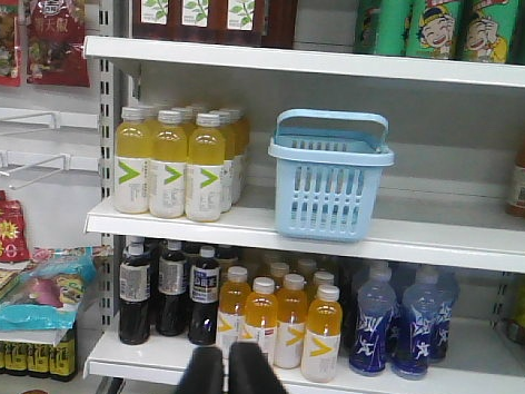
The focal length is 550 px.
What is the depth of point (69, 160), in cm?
127.6
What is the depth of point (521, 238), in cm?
98.7
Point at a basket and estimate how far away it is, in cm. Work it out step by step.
Location: (328, 173)
Endpoints: (277, 171), (380, 179)
Size in the image = √((380 − 277)² + (179 − 171)²) = 103 px
Physical size ≈ 16.1 cm
Distance from the camera = focal length × physical size / size in the image = 550 × 16.1 / 103 = 86.0 cm
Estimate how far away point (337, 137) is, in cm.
108.2
